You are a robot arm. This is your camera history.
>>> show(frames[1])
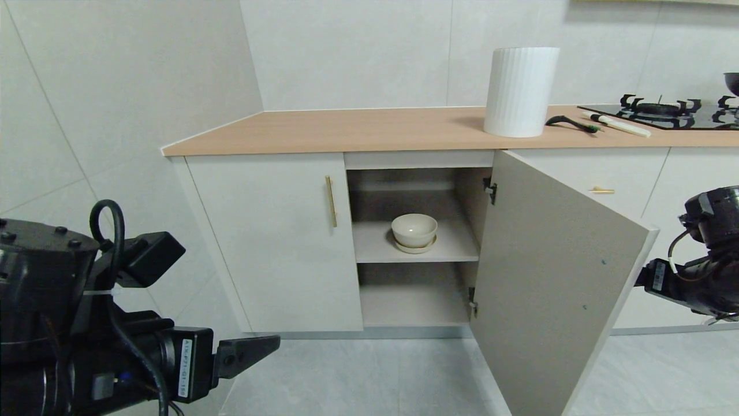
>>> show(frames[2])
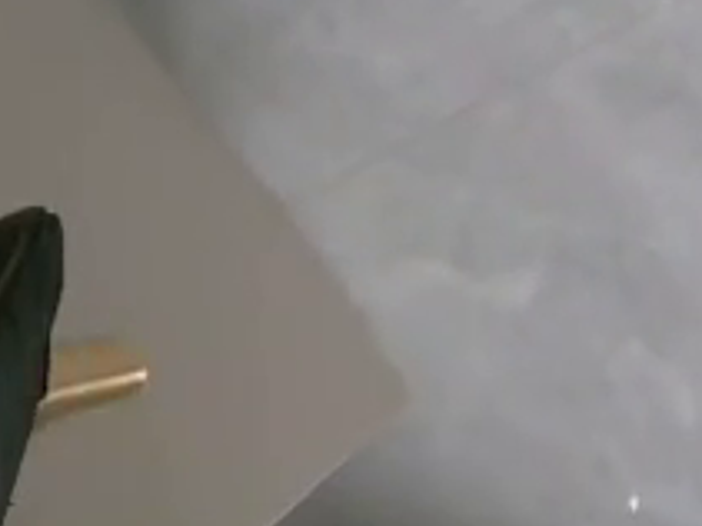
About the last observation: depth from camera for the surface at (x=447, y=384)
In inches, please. Around 29.0 inches
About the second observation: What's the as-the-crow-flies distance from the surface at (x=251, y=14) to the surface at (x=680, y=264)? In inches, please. Around 13.5 inches
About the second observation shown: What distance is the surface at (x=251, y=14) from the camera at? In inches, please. Around 30.2 inches
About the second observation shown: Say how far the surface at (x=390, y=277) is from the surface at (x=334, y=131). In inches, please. Around 4.3 inches
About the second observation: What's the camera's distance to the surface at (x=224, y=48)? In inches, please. Around 30.3 inches
